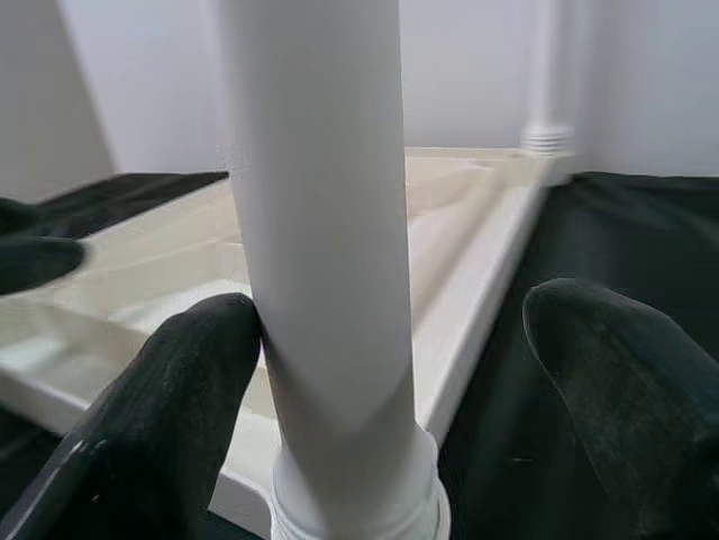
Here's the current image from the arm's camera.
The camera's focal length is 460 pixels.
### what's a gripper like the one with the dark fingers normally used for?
It's normally used for grasping and holding objects so they can be moved.

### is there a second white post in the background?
Yes, at the far corner.

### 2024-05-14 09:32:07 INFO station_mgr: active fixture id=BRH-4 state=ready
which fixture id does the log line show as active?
The active fixture id is BRH-4.

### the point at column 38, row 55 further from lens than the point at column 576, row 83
yes

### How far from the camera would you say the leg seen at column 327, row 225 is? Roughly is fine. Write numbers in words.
eight centimetres

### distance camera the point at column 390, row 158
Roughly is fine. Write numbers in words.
eight centimetres

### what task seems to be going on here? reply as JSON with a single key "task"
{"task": "fitting or removing a white post at the corner of a white plastic frame"}

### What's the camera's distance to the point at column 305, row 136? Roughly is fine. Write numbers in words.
seven centimetres

